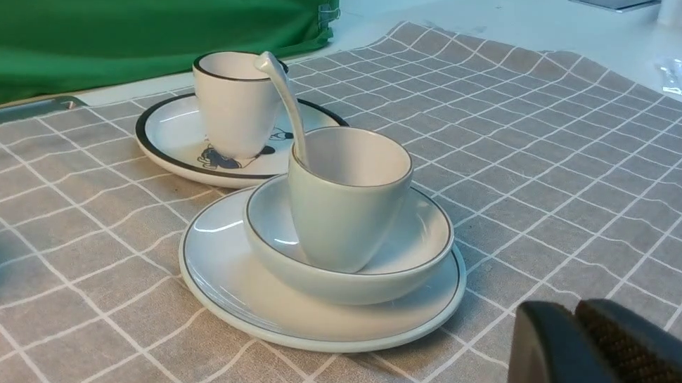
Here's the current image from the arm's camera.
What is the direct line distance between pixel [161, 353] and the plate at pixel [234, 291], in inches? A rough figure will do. Estimated: 2 inches.
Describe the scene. Pale dishes are stacked on a table with a grey checked cloth, with a cup in a bowl on a plate. Behind them, a white cup sits on a dark-rimmed plate, and green fabric hangs in the background. Part of a dark gripper shows at the lower right.
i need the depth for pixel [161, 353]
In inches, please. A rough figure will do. Somewhere near 13 inches.
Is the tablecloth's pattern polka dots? No, the tablecloth has a grid of pale lines on grey.
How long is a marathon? About 42.2 kilometres
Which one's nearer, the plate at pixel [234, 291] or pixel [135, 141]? The plate at pixel [234, 291], I think.
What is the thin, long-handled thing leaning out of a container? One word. Spoon
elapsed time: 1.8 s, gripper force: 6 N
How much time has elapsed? 1.8 s
